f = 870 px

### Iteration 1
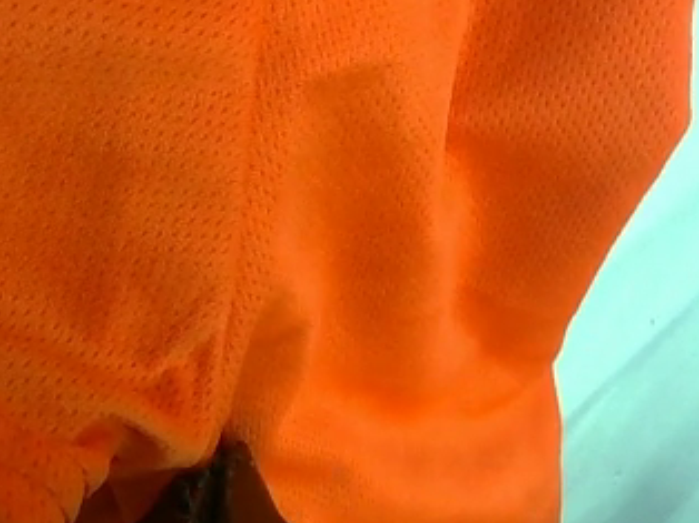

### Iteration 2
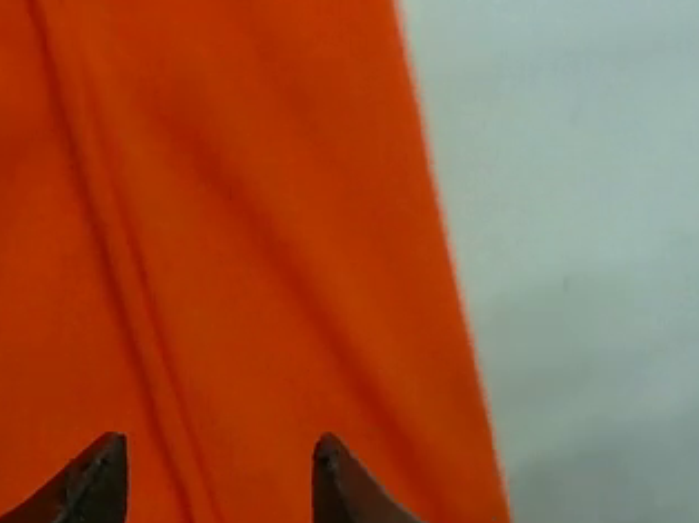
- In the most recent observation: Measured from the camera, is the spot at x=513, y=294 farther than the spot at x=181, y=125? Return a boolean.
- True
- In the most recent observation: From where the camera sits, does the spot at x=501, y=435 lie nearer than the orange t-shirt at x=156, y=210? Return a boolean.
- False
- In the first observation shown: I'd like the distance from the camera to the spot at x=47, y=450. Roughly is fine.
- I'd estimate 109 millimetres.
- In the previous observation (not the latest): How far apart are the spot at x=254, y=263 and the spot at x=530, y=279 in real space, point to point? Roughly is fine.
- About 64 millimetres apart.
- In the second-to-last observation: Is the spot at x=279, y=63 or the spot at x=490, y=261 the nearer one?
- The spot at x=279, y=63 is nearer.
